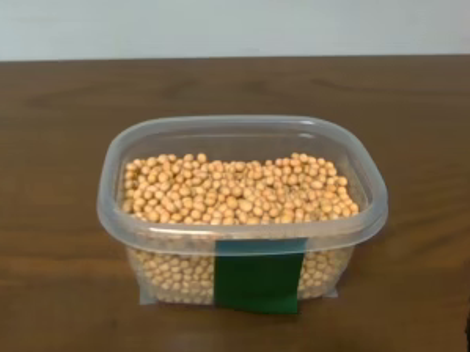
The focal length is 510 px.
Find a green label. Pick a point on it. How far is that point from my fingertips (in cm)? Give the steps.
Where the fingertips would meet: pixel (202, 325), depth ≈ 9.5 cm
Green label: pixel (257, 277), depth ≈ 27.0 cm
Forward = object depth − fingertip depth = 27.0 − 9.5 = 17.5 cm
Right of the fingertips ≈ 2.8 cm
Down from the fingertips ≈ 3.9 cm
Straight-line distance = √(forward² + right² + down²) = √(17.5² + 2.8² + 3.9²) = 18.1 cm
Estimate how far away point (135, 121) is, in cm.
48.8
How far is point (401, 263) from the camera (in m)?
0.33
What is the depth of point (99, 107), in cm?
51.0
